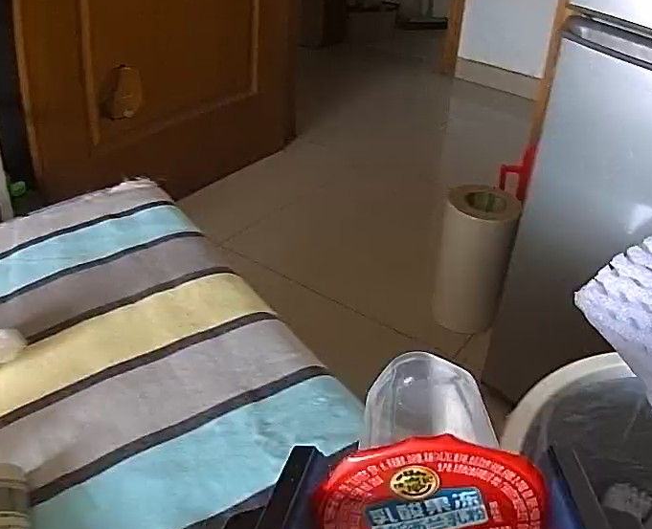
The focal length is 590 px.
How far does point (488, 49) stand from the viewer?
2343 mm

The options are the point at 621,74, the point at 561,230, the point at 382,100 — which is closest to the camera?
the point at 621,74

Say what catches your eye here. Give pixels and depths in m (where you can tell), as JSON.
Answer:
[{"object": "clear jelly cup", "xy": [429, 491]}, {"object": "striped counter", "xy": [156, 328], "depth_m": 0.310}]

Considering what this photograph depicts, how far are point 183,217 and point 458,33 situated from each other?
7.588 feet

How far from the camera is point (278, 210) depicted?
1433mm

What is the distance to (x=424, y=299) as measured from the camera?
1157mm

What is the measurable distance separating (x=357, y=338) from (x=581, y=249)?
1.563 feet

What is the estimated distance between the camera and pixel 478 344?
104.3cm

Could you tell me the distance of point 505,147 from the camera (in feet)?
6.066

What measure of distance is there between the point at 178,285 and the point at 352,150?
57.19 inches

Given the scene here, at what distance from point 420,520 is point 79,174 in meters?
1.255

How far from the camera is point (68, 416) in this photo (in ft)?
0.842

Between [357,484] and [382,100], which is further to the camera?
[382,100]

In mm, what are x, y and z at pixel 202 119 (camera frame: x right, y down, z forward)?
(-316, -361, 1422)

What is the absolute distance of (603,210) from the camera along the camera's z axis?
2.133ft

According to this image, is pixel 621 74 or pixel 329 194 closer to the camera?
pixel 621 74

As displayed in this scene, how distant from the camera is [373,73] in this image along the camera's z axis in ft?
8.033

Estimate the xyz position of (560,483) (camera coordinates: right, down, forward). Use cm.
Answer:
(4.1, 4.0, 9.5)
